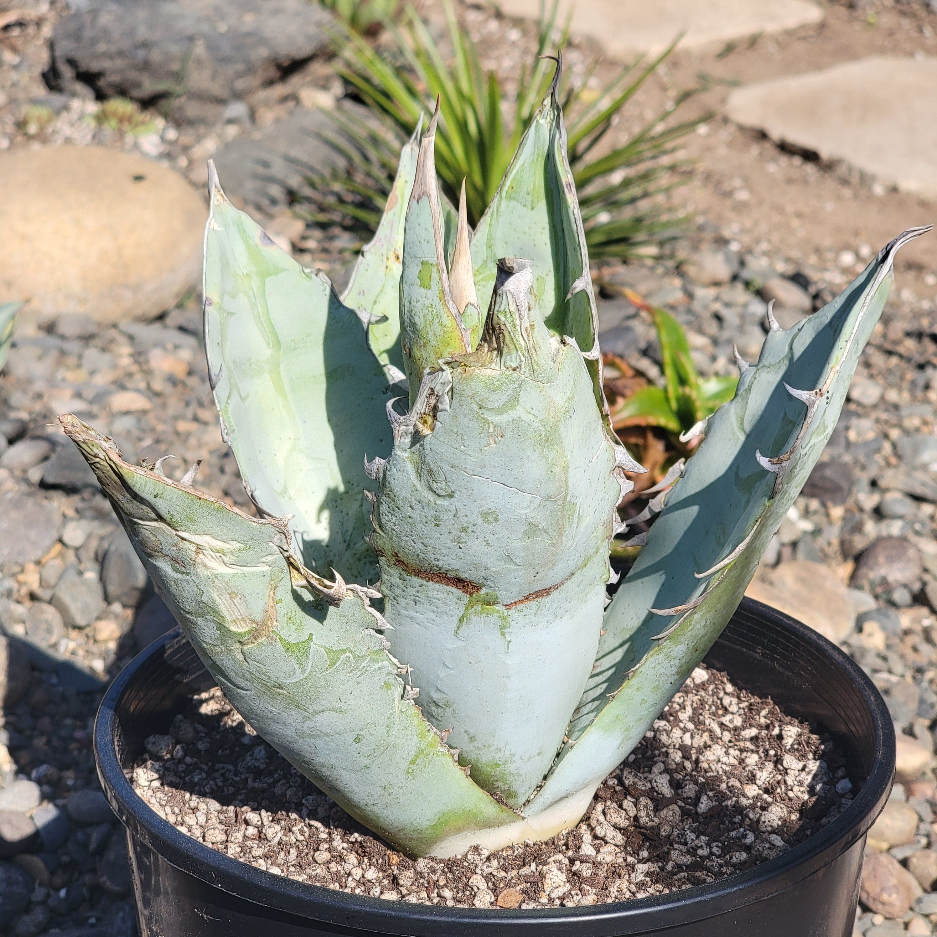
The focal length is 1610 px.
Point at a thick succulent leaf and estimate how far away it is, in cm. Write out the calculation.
Pixel: (716, 528)
Edge pixels: (538, 810), (917, 229)
Apparent size = sqrt((917 - 538)^2 + (810 - 229)^2) = 694 px
True size ≈ 23.0 cm
Depth = focal length * true size / apparent size = 1610 * 23.0 / 694 = 53.4 cm
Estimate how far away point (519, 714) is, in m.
0.531
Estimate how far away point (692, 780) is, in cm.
61.0
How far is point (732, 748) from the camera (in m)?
0.632
